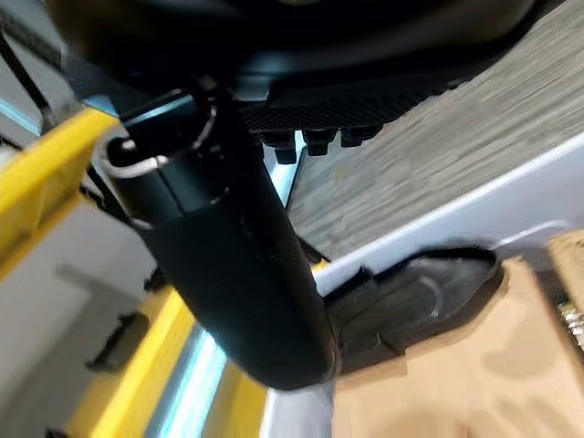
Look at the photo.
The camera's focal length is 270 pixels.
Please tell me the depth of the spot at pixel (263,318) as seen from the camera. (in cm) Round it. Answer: 6 centimeters
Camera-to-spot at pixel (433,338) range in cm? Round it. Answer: 37 centimeters
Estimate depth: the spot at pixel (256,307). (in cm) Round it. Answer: 6 centimeters
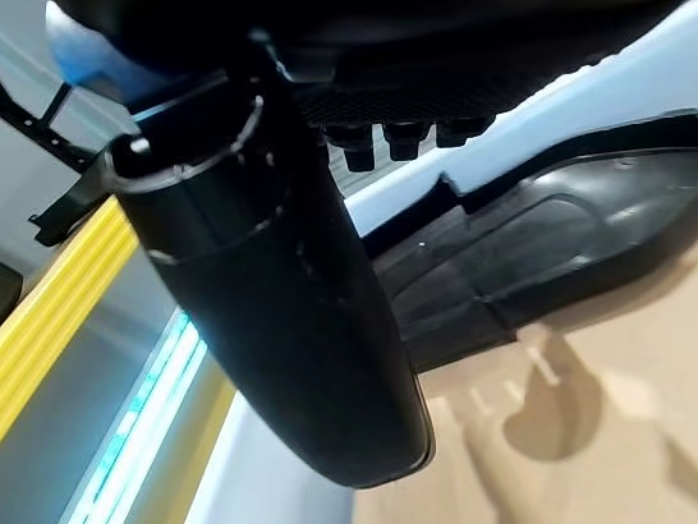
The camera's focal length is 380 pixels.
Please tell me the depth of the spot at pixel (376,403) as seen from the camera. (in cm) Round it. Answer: 7 centimeters
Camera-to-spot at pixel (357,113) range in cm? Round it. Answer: 7 centimeters
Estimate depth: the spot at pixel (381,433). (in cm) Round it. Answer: 8 centimeters
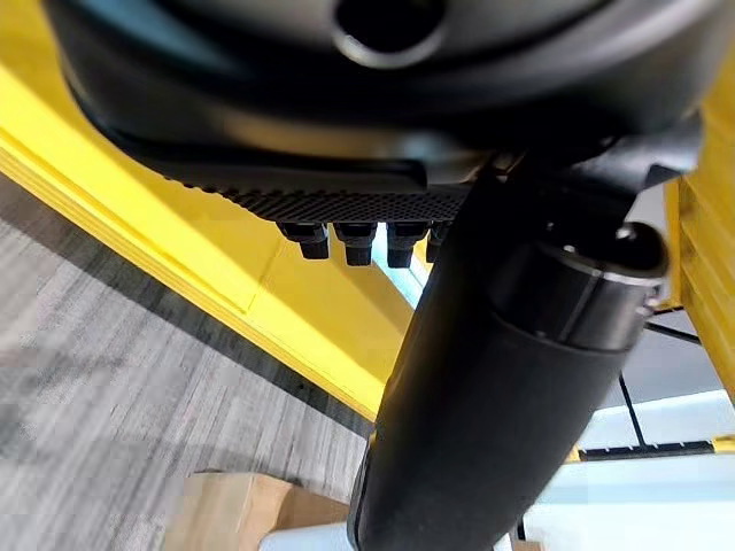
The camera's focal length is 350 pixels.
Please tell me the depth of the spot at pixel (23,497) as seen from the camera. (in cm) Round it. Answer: 47 centimeters
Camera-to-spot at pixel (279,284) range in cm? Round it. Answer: 75 centimeters
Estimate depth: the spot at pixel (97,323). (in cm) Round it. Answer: 61 centimeters
